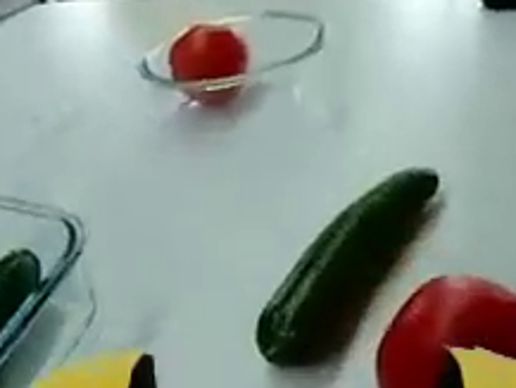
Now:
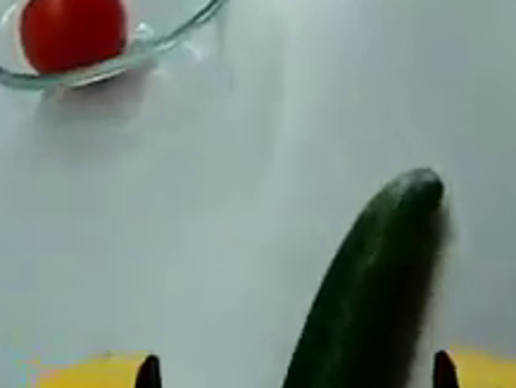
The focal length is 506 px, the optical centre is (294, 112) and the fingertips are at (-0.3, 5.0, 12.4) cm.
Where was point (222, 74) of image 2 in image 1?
[313, 106]
